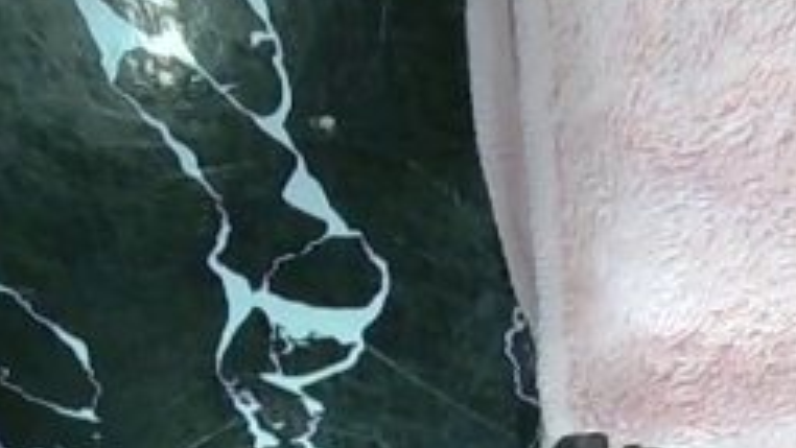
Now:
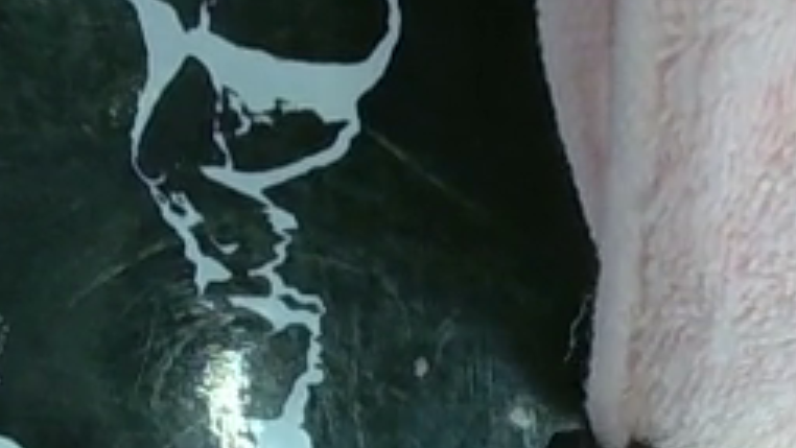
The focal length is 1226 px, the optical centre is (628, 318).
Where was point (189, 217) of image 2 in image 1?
[252, 406]
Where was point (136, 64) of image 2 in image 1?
[221, 312]
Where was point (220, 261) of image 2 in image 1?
[272, 434]
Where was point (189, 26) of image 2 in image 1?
[255, 289]
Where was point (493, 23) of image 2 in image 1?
[449, 281]
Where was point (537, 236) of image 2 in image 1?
[486, 413]
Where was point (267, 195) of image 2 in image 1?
[304, 390]
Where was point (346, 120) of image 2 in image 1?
[355, 343]
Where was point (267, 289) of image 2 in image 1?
out of view
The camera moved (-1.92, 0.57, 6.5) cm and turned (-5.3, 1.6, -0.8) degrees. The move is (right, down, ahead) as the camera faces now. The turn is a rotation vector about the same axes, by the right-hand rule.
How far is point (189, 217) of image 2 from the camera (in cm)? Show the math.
Same point in image 1: (252, 406)
Lens distortion: small
Corrected for the turn = (252, 406) rotated by (5.3, -1.6, 0.8) degrees = (215, 287)
Disparity in y = 287 - 217 = 70 px
Pixels from centre = 287 - 318 = -31 px
Depth = (focal length · move down - pixels from centre · move ahead) / disparity = (1226 · 0.57 - (-31) · 6.5) / 70 = (698.82 - (-201.5)) / 70 = 900.32 / 70 = 12.9 cm
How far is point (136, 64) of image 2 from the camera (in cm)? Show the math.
Same point in image 1: (221, 312)
Lens distortion: small
Corrected for the turn = (221, 312) rotated by (5.3, -1.6, 0.8) degrees = (181, 192)
Disparity in y = 192 - 64 = 128 px
Pixels from centre = 192 - 318 = -126 px
Depth = (focal length · move down - pixels from centre · move ahead) / disparity = (1226 · 0.57 - (-126) · 6.5) / 128 = (698.82 - (-819)) / 128 = 1517.82 / 128 = 11.9 cm
